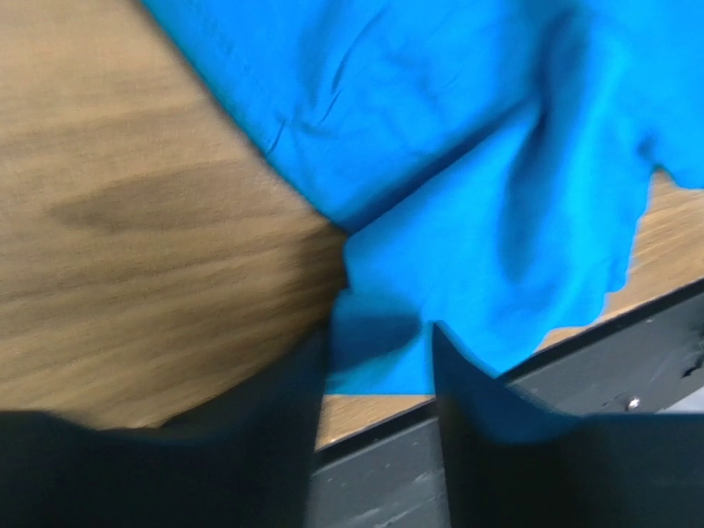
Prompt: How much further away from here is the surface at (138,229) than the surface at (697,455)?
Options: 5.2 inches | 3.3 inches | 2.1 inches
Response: 3.3 inches

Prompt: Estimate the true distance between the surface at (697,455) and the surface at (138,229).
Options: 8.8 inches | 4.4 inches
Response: 4.4 inches

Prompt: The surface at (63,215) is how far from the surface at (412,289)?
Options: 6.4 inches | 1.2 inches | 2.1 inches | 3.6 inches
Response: 3.6 inches

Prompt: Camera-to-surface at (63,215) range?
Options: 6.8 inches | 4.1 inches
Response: 4.1 inches

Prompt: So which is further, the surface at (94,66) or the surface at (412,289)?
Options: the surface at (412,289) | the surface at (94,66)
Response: the surface at (412,289)

